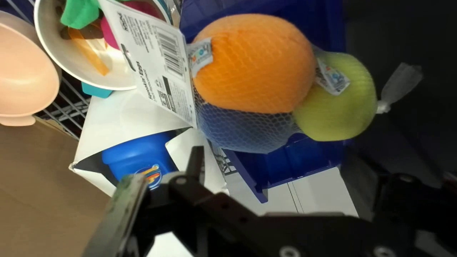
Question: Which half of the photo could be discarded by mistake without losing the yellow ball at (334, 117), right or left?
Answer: left

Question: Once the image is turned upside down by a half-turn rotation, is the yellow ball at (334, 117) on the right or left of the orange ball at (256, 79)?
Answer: left

